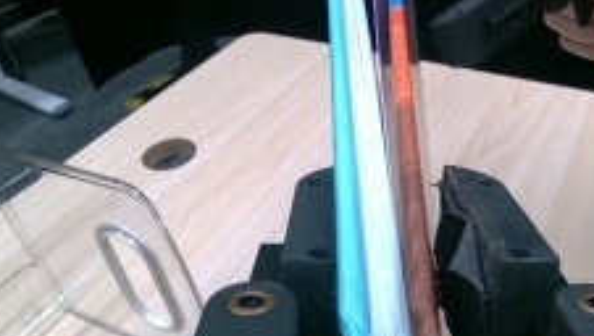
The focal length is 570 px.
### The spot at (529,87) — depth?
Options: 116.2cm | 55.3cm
55.3cm

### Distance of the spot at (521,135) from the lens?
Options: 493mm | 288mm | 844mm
493mm

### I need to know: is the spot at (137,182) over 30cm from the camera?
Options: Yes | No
Yes

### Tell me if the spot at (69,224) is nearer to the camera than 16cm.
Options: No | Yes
No

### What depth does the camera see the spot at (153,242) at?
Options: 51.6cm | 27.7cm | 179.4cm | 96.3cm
27.7cm

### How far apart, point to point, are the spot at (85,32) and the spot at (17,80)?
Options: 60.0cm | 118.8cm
60.0cm

